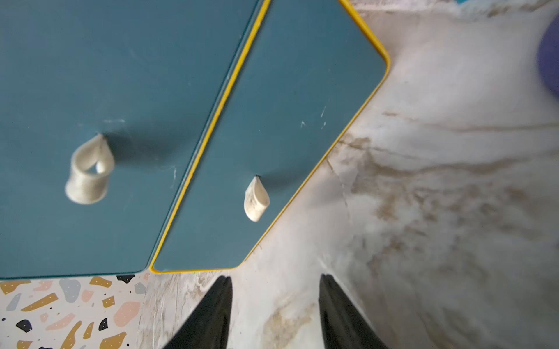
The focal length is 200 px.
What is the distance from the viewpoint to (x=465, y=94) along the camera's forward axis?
8.0 cm

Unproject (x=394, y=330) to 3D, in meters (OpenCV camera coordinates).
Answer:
(0.050, 0.061, 0.081)

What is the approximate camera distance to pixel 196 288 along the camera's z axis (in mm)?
266

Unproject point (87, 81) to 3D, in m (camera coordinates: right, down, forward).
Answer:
(-0.064, -0.029, 0.067)

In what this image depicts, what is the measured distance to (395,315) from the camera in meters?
0.082

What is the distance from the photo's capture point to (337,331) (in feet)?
0.231

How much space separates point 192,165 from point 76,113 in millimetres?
45

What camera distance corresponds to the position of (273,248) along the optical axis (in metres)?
0.155

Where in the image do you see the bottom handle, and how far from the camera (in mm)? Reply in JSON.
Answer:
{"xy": [256, 199], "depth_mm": 108}

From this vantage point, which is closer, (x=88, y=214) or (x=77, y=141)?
(x=77, y=141)

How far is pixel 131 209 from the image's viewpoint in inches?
4.06

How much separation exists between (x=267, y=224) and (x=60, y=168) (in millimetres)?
117

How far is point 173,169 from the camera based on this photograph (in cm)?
9.7

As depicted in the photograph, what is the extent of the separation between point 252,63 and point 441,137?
0.085 meters

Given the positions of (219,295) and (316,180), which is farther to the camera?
(316,180)

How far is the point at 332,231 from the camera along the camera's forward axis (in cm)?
11.5

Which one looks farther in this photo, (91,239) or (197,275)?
(197,275)

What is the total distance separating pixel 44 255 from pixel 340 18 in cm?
18.0
